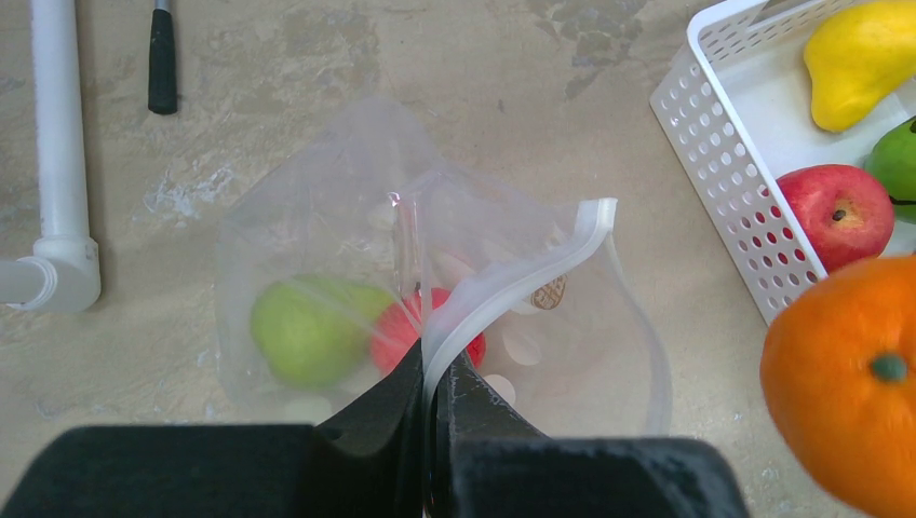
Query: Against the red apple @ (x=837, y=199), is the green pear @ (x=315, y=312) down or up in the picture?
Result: Down
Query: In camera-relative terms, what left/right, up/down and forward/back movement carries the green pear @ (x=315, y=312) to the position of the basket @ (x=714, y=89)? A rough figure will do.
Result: 239 mm to the right, 135 mm up, 9 mm forward
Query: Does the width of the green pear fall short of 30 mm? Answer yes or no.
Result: No
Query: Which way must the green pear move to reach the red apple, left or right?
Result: Right
